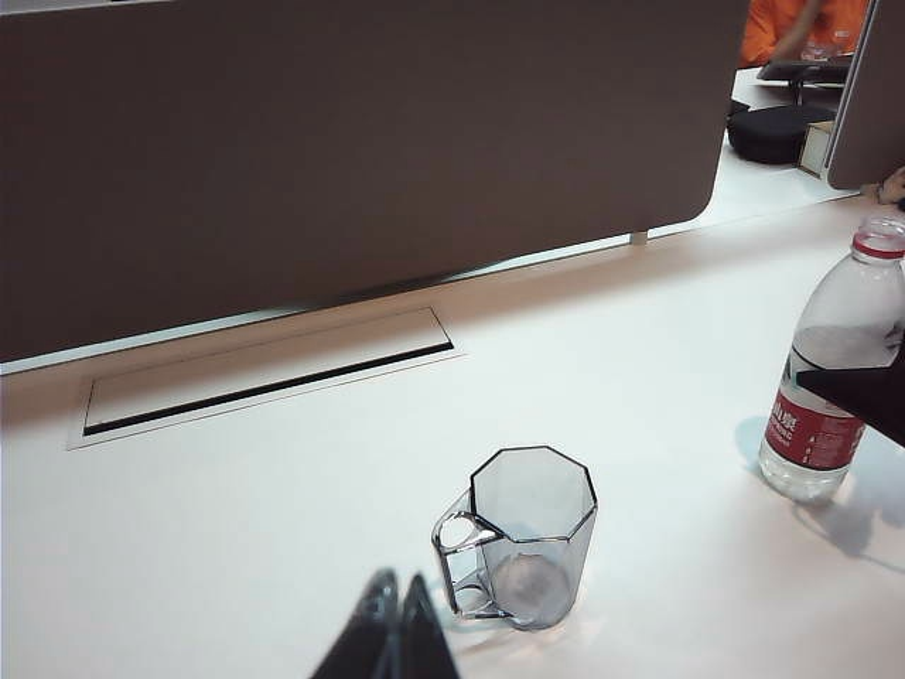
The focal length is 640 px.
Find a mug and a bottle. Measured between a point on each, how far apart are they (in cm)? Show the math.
Mug: at (529, 501), depth ≈ 44.8 cm
Bottle: at (853, 317), depth ≈ 42.9 cm
Offset across the image ≈ 24.9 cm
Depth offset = 44.8 − 42.9 = 1.9 cm
Straight-line distance = √(offset across the image² + depth offset²) = √(24.9² + 1.9²) = 25.0 cm
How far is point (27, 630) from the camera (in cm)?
45.1
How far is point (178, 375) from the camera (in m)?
0.686
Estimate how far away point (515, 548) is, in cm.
37.5
